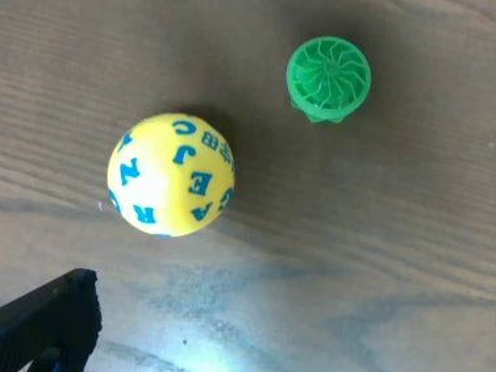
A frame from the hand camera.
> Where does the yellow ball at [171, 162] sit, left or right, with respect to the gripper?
Easy: left.
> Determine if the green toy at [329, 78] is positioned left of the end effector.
No
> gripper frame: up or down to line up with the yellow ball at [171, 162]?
Go down.
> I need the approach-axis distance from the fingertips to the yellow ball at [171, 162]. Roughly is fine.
Approximately 4 in.
